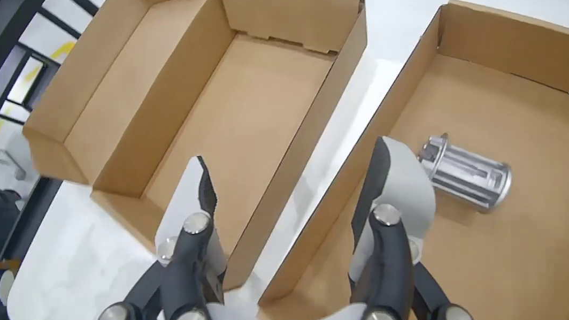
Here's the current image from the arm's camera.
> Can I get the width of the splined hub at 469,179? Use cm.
About 3.9 centimetres, judging by the image.
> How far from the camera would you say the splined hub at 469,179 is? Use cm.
It's roughly 20.6 centimetres from the lens.
